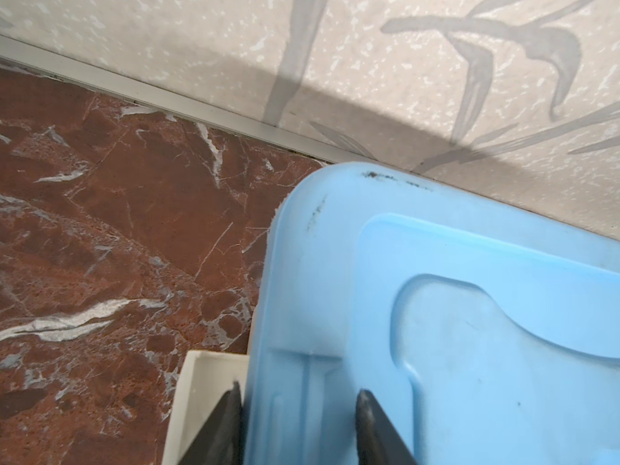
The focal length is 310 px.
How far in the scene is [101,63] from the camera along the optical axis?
29.5 centimetres

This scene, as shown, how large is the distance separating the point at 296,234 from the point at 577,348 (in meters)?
0.145

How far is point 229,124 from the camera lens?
1.064 ft

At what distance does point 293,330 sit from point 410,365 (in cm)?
4.9

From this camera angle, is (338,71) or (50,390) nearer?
(50,390)

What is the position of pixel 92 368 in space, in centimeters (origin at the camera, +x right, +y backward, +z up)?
(-15.7, -21.4, -9.1)

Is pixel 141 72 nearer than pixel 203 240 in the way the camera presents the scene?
No

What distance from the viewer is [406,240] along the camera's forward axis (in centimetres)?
12.7

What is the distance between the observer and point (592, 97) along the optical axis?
0.301 metres

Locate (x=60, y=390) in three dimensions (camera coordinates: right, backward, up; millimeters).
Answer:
(-173, -203, -102)

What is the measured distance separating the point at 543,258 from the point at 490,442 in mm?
83

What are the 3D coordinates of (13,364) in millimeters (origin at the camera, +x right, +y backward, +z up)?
(-201, -198, -84)

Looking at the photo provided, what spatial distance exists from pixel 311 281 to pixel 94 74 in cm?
31.9

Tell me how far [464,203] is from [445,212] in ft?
0.041

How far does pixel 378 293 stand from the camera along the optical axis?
11.5 centimetres

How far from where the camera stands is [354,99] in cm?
31.8

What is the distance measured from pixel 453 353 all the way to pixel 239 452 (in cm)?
8.4

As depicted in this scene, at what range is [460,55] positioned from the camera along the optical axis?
26.9 cm

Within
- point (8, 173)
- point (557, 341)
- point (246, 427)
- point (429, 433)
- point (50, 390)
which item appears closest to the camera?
point (246, 427)

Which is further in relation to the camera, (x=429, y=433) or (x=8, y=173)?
(x=8, y=173)

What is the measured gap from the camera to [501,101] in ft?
1.015

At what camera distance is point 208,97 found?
32.6 centimetres

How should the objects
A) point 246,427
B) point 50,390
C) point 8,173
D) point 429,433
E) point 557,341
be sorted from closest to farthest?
point 246,427, point 429,433, point 557,341, point 50,390, point 8,173
